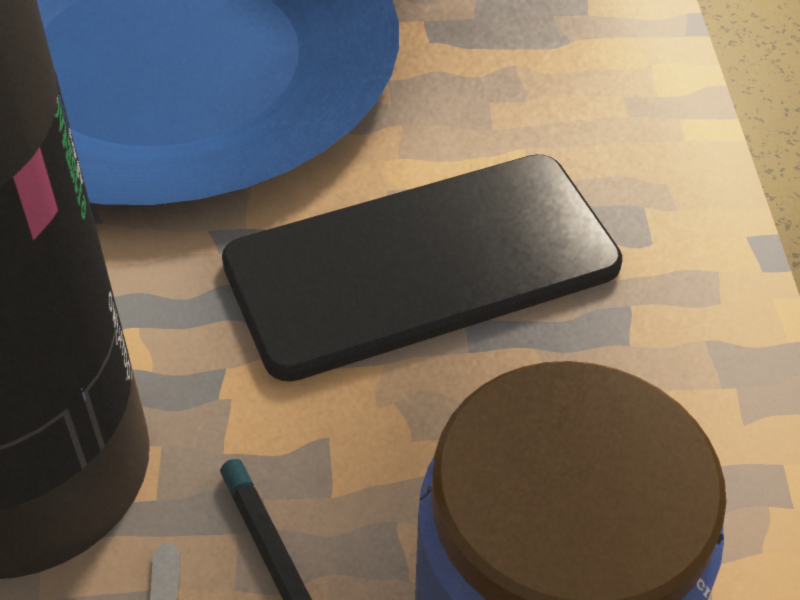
- the spot at column 256, row 529 / the phone located at column 416, row 265 distance (mm): 123
- the phone located at column 416, row 265 z distance from camera (mm): 468
- more remote of the spot at column 88, row 134 and the jar located at column 570, row 493: spot at column 88, row 134
- camera distance difference the spot at column 289, row 175 vs the spot at column 256, row 529 (mm): 113
- the spot at column 336, row 241 z-depth (mm): 475
- distant one of the spot at column 316, row 283, the spot at column 1, row 467: spot at column 316, row 283
